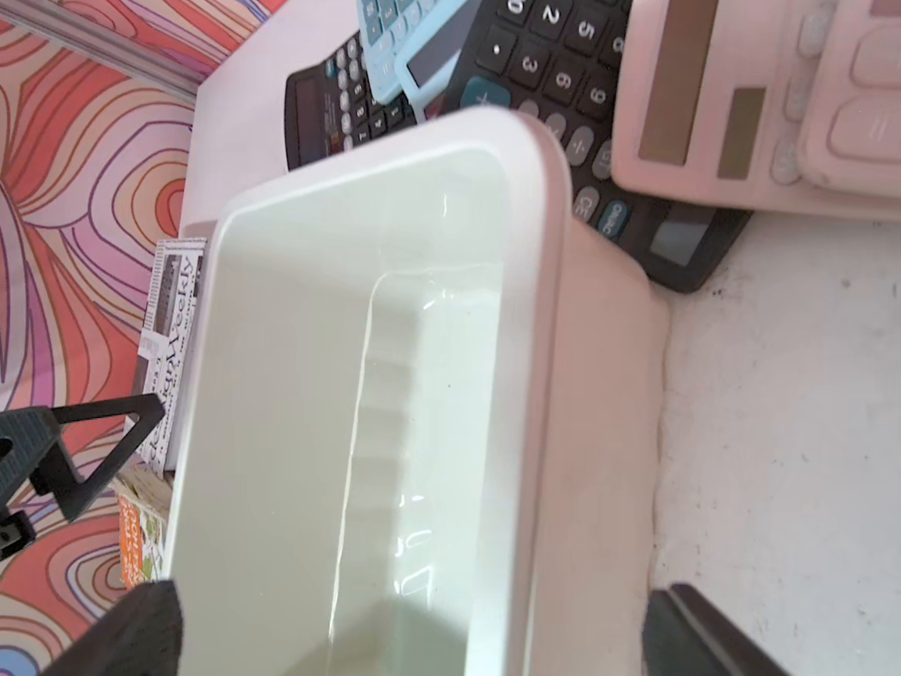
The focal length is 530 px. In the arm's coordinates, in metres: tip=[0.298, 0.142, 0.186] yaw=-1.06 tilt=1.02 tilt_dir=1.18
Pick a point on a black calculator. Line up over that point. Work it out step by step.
Black calculator: pixel (538, 64)
Going straight down, the gripper lands at: (735, 536)
Error right in the image ~ -0.038 m
Error up in the image ~ 0.197 m
Image right, in the arm's axes = (cos(yaw), sin(yaw)) = (cos(-1.06), sin(-1.06)) = (0.489, -0.872)
Image up, in the arm's axes = (-sin(yaw), cos(yaw)) = (0.872, 0.489)
Move = error right * image right + error up * image up = -0.038 * (0.489, -0.872) + 0.197 * (0.872, 0.489) = (0.153, 0.129) m
New position = tip + move = (0.298, 0.142) + (0.153, 0.129) = (0.451, 0.271) m
Distance to move = sqrt(0.153**2 + 0.129**2) = 0.200 m
Already lined up (within 0.02 m)? 0.200 >= 0.02, so no
